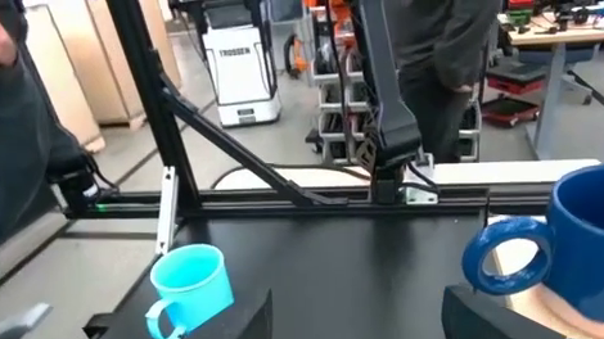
How wide does the hand have to open to take the handle at x=518, y=227 (m)? Reply in plain English.
=> That'd be about 0.058m.
